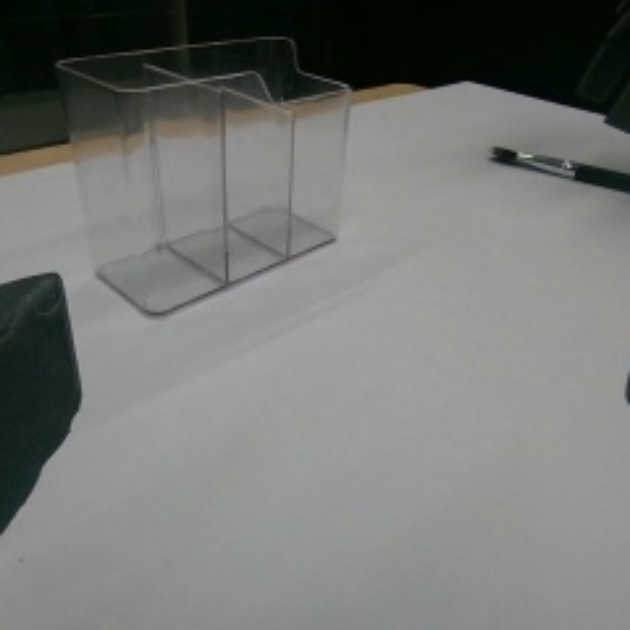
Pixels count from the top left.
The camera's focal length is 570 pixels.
I'm curious, is the organizer at (x=208, y=129) wider than 0.08 meters? Answer yes or no. Answer: Yes
Considering only horizontal position, should the organizer at (x=208, y=129) be moved right or left to be centred in the frame? Answer: Right
